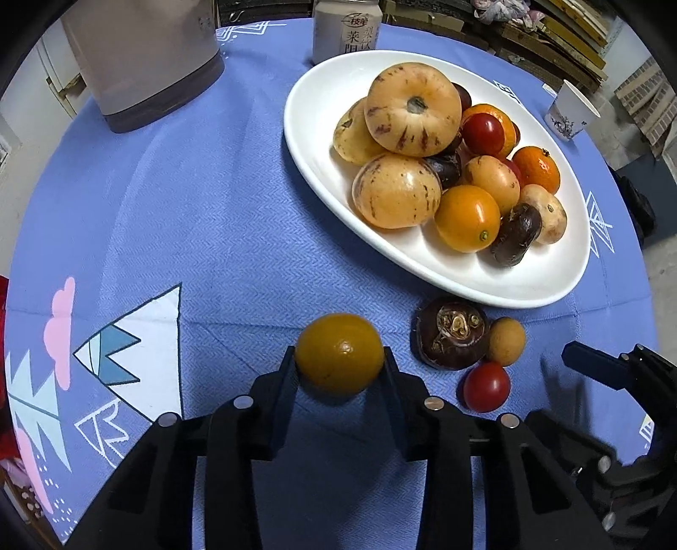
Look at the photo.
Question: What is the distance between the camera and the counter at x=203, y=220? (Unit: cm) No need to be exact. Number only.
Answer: 14

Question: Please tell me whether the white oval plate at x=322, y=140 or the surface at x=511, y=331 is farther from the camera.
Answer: white oval plate at x=322, y=140

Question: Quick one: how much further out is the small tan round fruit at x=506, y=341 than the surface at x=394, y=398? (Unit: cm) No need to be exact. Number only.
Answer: 3

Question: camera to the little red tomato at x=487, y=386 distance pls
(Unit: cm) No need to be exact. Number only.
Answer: 11

